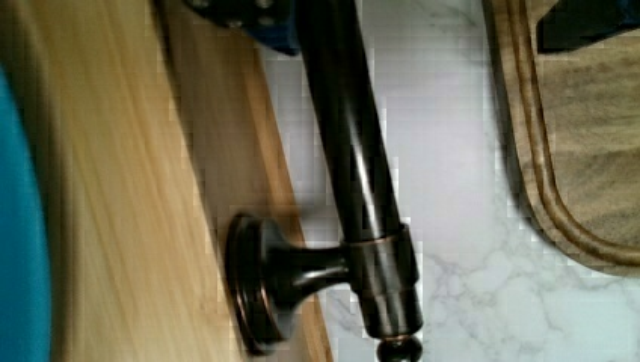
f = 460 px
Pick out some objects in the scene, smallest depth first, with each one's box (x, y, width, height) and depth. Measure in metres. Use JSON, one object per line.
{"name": "blue plastic object", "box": [0, 68, 51, 294], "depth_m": 0.103}
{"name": "light wooden board", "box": [0, 0, 302, 362], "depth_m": 0.121}
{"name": "wooden cutting board", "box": [485, 0, 155, 276], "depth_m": 0.218}

